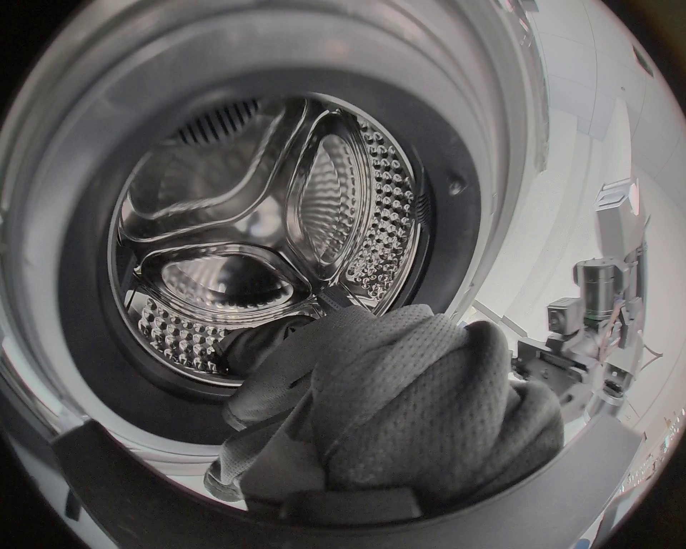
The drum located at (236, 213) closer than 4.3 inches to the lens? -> No.
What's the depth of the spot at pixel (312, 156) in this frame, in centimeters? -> About 30.1 centimeters.
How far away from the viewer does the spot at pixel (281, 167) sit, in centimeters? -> Its depth is about 26.9 centimeters.
